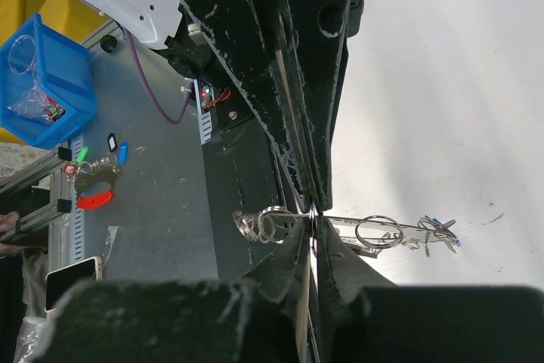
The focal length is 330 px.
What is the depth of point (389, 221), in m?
0.403
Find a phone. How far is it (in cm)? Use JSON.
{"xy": [85, 270], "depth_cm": 62.6}
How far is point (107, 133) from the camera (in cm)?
69.6
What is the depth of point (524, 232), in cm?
34.3
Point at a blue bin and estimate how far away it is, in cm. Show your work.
Pixel: (56, 57)
Edge pixels: (11, 131), (76, 43)
Apparent span = √((76 − 11)² + (131 − 43)²) = 109 px
Real span ≈ 24.1 cm
Depth = focal length × real span / apparent span = 330 × 24.1 / 109 = 73.0 cm
